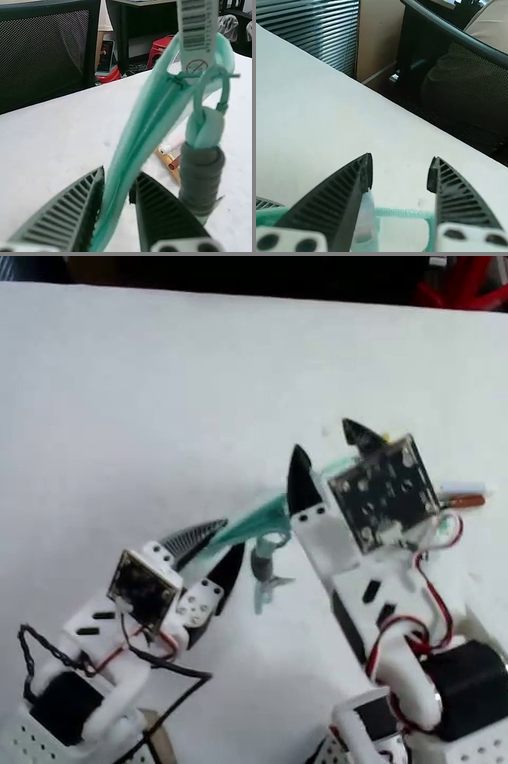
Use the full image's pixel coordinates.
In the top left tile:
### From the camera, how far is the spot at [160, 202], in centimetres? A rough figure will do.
That's 10 cm.

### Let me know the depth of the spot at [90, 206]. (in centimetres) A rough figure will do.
Estimated at 10 cm.

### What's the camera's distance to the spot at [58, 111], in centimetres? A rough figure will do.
Depth: 47 cm.

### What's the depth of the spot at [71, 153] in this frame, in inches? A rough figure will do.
Its depth is about 14 in.

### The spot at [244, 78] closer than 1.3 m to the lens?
yep

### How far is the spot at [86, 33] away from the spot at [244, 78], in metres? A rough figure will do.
That's roughly 0.42 m.

